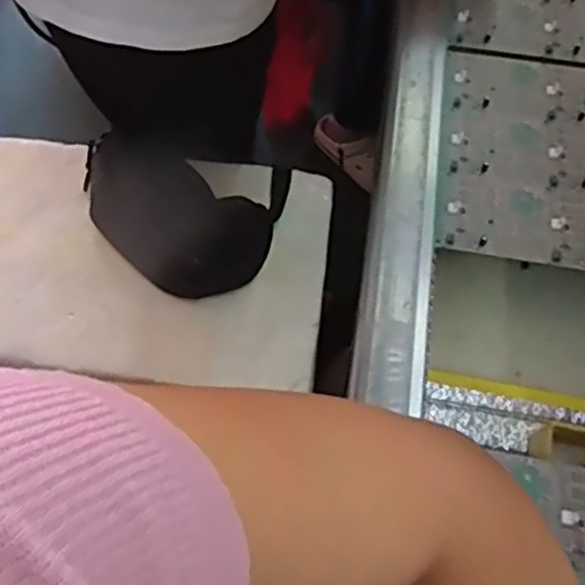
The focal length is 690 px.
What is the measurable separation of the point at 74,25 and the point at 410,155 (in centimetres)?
30.5

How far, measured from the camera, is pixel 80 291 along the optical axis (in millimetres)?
765

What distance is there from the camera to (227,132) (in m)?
0.84

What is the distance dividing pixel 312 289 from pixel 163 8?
1.135ft

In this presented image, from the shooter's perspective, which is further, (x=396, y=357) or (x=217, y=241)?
(x=217, y=241)

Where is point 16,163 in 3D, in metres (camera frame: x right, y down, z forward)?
(-0.338, -0.158, 0.814)

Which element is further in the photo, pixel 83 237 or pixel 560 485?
pixel 83 237

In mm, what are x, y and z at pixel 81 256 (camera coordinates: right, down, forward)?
(-242, -42, 777)

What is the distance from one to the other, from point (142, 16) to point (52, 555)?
474 millimetres

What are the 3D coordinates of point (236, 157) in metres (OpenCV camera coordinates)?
(-0.069, -0.168, 0.841)

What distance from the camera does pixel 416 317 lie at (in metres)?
0.53

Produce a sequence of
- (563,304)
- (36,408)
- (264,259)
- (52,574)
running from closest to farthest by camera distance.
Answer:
(52,574), (36,408), (563,304), (264,259)

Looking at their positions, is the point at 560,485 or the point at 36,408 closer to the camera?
the point at 36,408

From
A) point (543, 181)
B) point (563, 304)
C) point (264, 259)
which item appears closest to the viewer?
point (543, 181)

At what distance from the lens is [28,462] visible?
196mm

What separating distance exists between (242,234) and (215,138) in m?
0.14

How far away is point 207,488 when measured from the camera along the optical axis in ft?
0.77

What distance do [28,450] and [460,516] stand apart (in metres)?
0.20

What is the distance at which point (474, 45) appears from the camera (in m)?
0.66

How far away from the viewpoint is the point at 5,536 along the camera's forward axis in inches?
7.13

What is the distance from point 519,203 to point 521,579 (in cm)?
35.1

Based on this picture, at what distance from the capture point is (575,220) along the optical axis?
1.918 ft

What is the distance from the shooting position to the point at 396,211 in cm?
57.0
